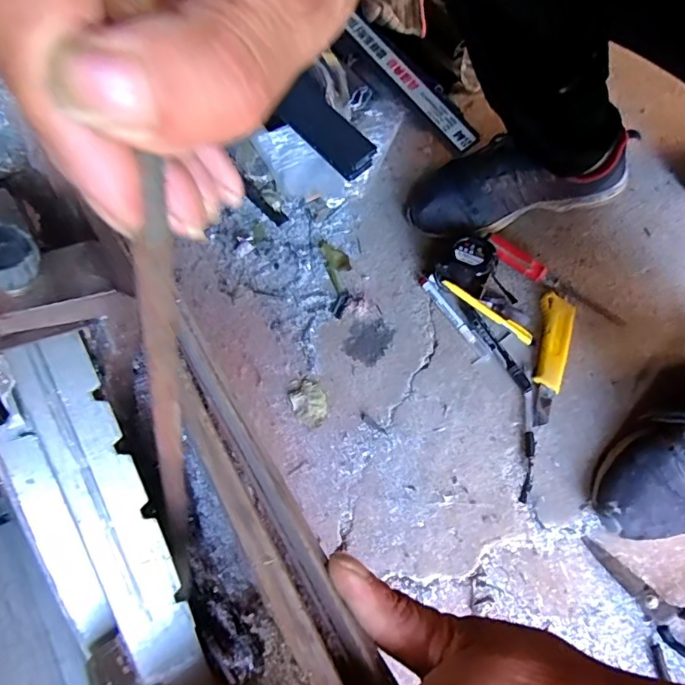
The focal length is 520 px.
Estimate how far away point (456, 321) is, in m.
0.65
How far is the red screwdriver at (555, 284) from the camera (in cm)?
65.4
